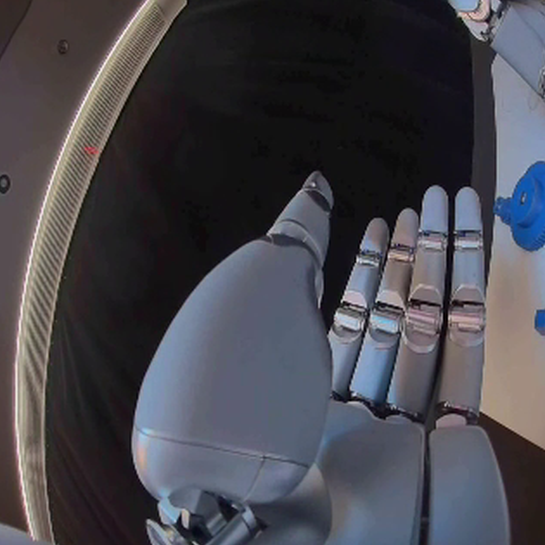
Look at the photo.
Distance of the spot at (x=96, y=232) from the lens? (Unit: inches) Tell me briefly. The spot at (x=96, y=232) appears at a camera distance of 32.4 inches.
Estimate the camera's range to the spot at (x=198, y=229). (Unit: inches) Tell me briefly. The camera is separated from the spot at (x=198, y=229) by 25.9 inches.
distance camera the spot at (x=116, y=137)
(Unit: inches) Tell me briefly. The distance between the lens and the spot at (x=116, y=137) is 35.8 inches.
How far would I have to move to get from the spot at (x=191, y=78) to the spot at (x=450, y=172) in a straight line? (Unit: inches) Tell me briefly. The spot at (x=450, y=172) lies at a distance from the spot at (x=191, y=78) of about 38.4 inches.
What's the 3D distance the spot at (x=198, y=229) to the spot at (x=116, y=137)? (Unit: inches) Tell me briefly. The straight-line distance between the spot at (x=198, y=229) and the spot at (x=116, y=137) is 28.1 inches.
